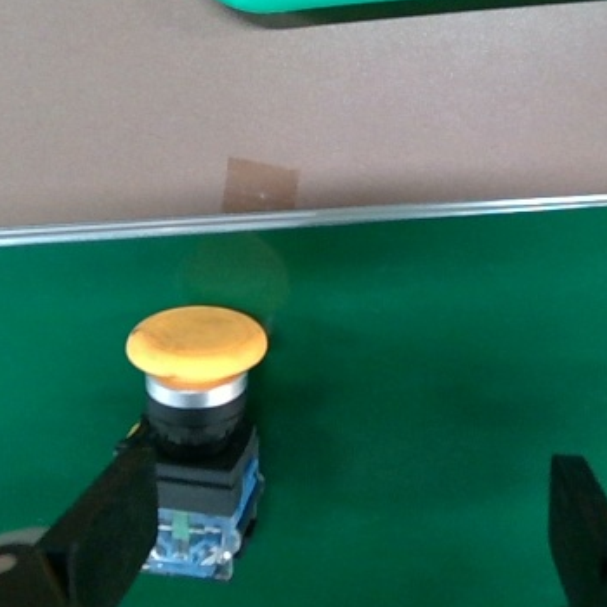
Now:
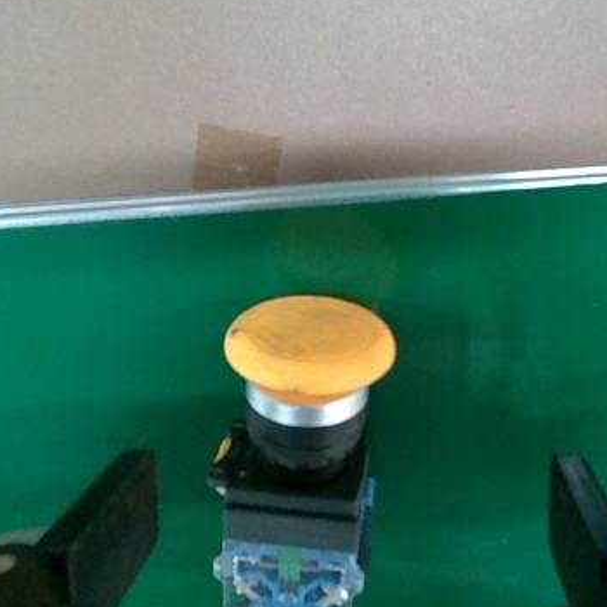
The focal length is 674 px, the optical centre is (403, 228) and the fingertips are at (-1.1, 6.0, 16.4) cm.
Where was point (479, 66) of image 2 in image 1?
[468, 111]
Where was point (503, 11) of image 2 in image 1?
[489, 65]
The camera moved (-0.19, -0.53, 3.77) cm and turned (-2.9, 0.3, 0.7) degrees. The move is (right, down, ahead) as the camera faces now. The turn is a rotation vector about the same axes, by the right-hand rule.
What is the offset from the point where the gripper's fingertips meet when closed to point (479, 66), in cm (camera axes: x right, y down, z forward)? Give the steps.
Same point in image 1: (468, 111)
Lens distortion: small
With the camera's turn undone = (468, 111) rotated by (2.9, -0.3, -0.7) degrees = (463, 75)
Parallax in x = 463 - 479 = -16 px
Pixels from centre = 463 - 403 = 60 px
Depth = (focal length × move right - pixels from centre × move ahead) / parallax = (674 × (-0.19) - 60 × 3.77) / (-16) = (-128.06 - 226.2) / (-16) = -354.26 / (-16) = 22.1 cm
Right of the camera = (x - centre x) × depth / focal length = (479 - 403) × 22.1 / 674 = 2.5 cm
Down from the camera = (y - centre y) × depth / focal length = (66 - 228) × 22.1 / 674 = -5.3 cm
Offset = (right, down, depth) - fingertips = (2.5, -5.3, 22.1) - (-1.1, 6.0, 16.4) = (3.6, -11.3, 5.7) cm
If I closed now, would that point be between the fingertips? no
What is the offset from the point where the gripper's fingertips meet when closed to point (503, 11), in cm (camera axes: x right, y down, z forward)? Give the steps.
Same point in image 1: (489, 65)
Lens distortion: small
With the camera's turn undone = (489, 65) rotated by (2.9, -0.3, -0.7) degrees = (484, 27)
Parallax in x = 484 - 503 = -19 px
Pixels from centre = 484 - 403 = 81 px
Depth = (focal length × move right - pixels from centre × move ahead) / parallax = (674 × (-0.19) - 81 × 3.77) / (-19) = (-128.06 - 305.37) / (-19) = -433.43 / (-19) = 22.8 cm
Right of the camera = (x - centre x) × depth / focal length = (503 - 403) × 22.8 / 674 = 3.4 cm
Down from the camera = (y - centre y) × depth / focal length = (11 - 228) × 22.8 / 674 = -7.3 cm
Offset = (right, down, depth) - fingertips = (3.4, -7.3, 22.8) - (-1.1, 6.0, 16.4) = (4.5, -13.3, 6.4) cm
If I closed now, would that point be between the fingertips? no
